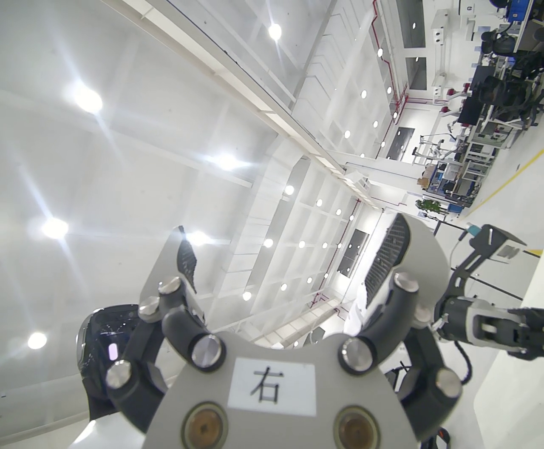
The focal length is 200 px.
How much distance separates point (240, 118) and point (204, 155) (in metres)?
1.120

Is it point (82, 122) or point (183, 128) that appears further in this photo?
point (183, 128)

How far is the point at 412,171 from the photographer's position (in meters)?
6.104

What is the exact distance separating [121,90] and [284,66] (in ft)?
12.020

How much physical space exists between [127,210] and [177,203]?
2.828 feet

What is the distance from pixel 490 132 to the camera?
12.693ft

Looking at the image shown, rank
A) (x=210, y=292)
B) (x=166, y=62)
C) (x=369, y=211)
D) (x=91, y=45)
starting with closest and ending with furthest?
(x=91, y=45)
(x=166, y=62)
(x=210, y=292)
(x=369, y=211)

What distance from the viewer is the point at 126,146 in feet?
10.289

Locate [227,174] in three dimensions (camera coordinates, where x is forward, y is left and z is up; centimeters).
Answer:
(449.5, 100.7, 81.9)

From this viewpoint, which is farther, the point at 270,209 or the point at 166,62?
the point at 270,209

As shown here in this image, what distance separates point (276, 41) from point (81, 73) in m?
3.879

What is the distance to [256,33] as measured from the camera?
408.9cm

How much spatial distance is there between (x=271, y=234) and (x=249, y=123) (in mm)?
3201

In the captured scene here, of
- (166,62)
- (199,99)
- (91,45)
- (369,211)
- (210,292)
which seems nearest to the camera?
(91,45)

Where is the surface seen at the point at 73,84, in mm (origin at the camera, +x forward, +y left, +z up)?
(2460, 2685, 1693)

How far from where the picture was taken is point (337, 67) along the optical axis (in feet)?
17.979

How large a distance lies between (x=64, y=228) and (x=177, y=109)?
2.624 metres

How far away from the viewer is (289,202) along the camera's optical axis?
6205 mm

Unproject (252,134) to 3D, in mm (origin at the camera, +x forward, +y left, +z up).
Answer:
(4650, 461, 1761)

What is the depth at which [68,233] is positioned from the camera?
2.942 metres

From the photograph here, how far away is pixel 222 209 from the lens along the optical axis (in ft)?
15.568

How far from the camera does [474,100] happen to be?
139.07 inches

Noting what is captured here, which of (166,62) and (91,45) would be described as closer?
(91,45)
